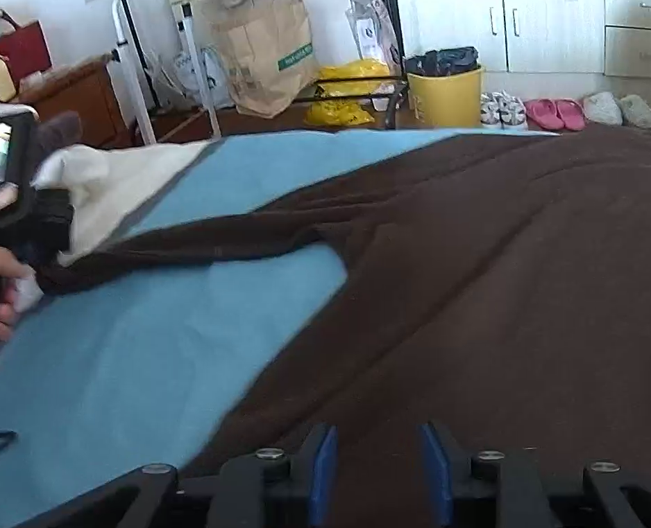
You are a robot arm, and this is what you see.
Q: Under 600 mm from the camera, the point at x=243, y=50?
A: no
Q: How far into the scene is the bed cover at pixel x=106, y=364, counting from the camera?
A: 350 mm
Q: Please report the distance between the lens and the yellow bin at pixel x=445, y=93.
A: 1437 mm
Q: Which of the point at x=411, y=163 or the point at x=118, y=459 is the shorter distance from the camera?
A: the point at x=118, y=459
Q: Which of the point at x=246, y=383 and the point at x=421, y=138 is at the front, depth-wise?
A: the point at x=246, y=383
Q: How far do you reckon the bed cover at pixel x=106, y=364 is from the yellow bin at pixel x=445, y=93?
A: 1326 mm
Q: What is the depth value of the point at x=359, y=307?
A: 320 mm
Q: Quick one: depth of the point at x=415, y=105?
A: 1558 mm
